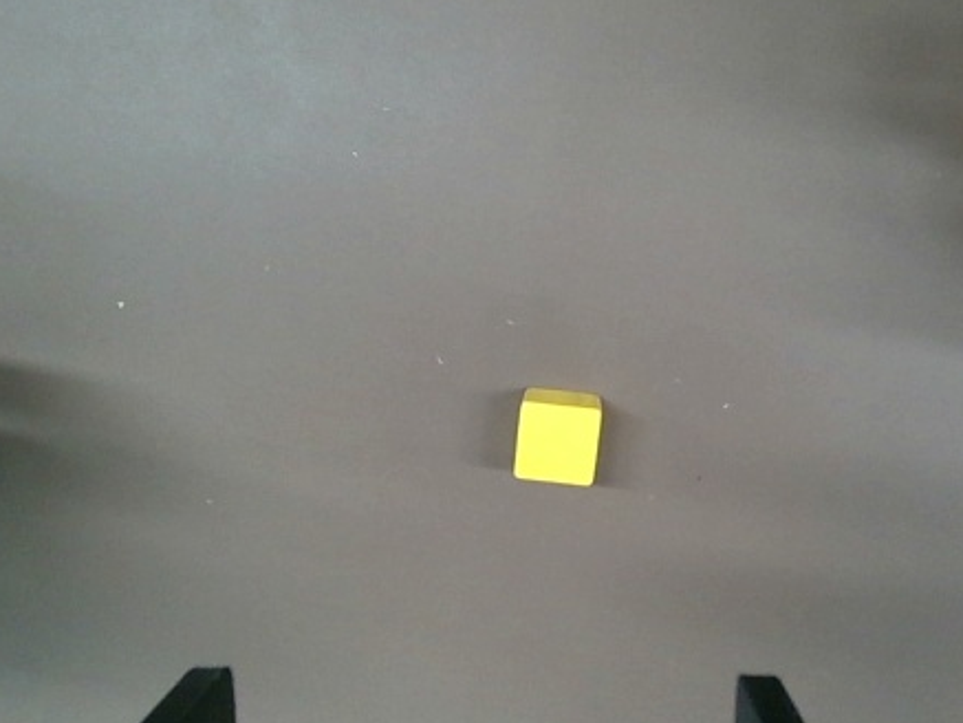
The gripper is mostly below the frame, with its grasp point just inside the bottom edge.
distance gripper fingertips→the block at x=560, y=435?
Around 363 millimetres
